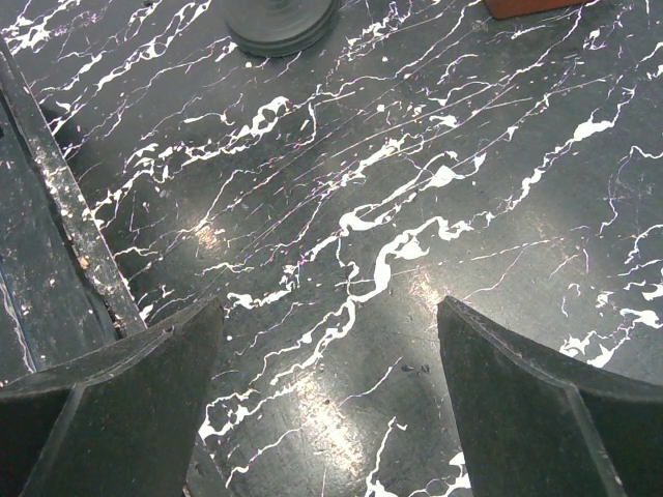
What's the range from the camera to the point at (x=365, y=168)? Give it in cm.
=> 32.0
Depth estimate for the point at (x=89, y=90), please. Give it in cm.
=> 40.9
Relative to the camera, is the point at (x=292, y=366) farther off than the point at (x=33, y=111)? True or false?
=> false
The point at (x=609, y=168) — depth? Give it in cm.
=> 28.1
